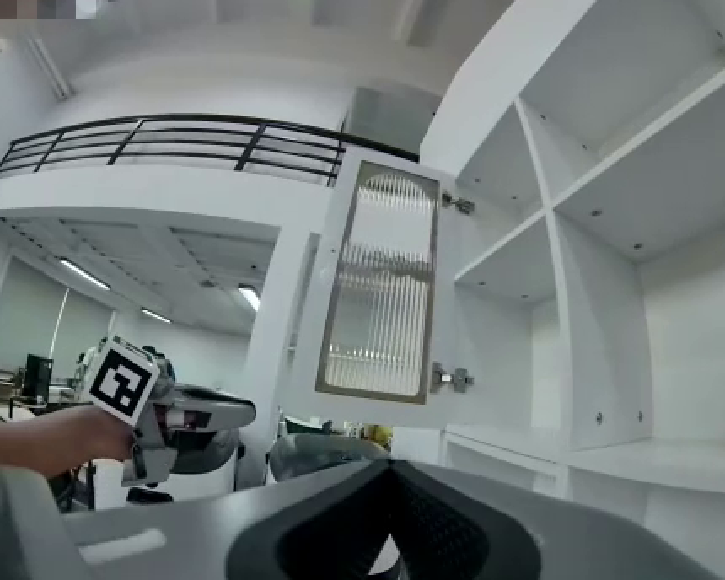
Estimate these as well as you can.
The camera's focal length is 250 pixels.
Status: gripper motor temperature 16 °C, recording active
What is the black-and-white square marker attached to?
The marker is on the hand-held device at the left, just next to the person's hand.
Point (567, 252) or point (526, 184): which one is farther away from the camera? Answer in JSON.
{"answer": "point (526, 184)"}
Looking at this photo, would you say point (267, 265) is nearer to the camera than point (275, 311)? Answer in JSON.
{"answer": false}
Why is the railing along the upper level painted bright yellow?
It isn't yellow; the railing is black.
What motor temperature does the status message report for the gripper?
The status message reports a gripper motor temperature of 16 °C.
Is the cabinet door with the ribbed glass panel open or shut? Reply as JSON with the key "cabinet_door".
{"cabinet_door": "open"}
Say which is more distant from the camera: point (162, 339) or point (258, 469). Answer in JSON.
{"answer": "point (162, 339)"}
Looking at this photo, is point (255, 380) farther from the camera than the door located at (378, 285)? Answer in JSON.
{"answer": true}
